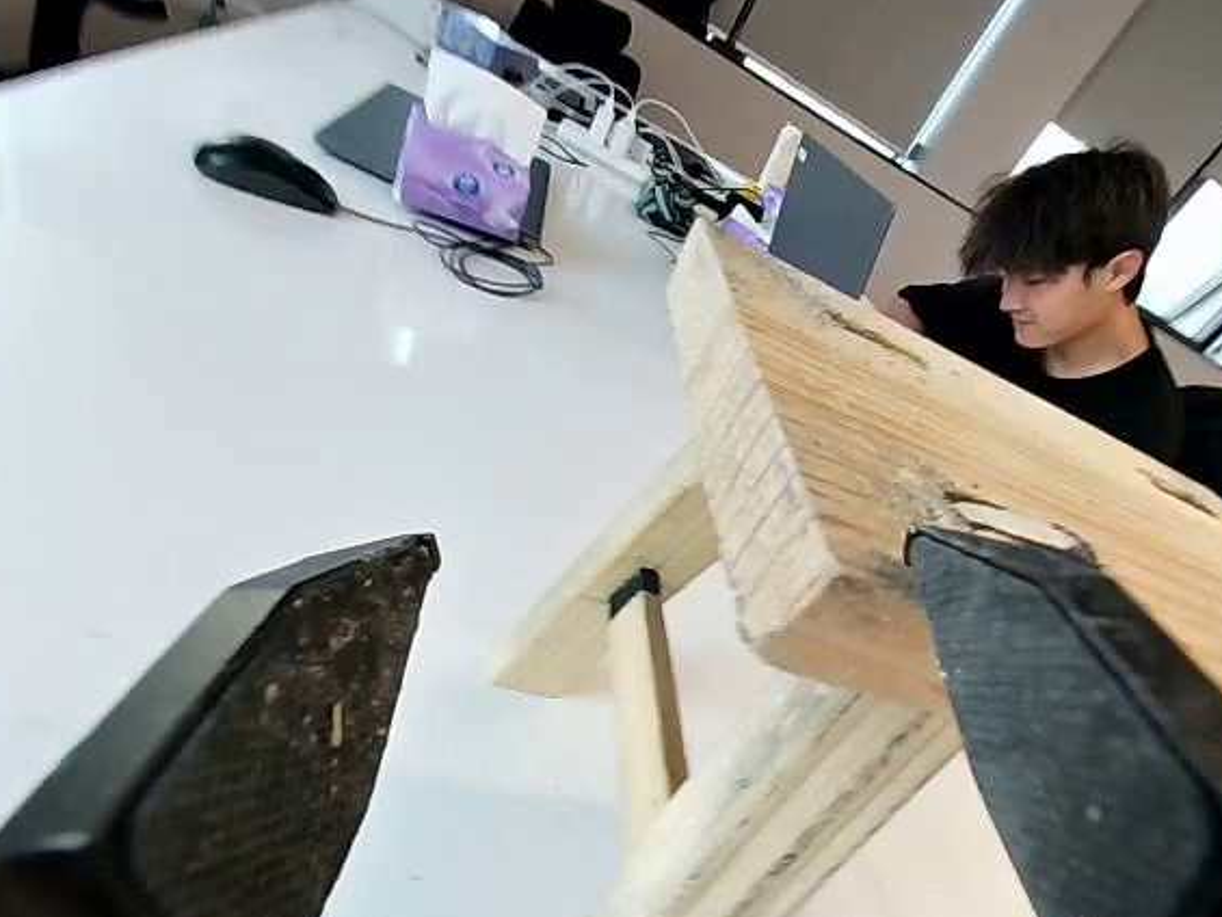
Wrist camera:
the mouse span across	0.044 m.
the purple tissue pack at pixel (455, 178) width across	0.080 m.
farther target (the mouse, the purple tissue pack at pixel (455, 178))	The purple tissue pack.
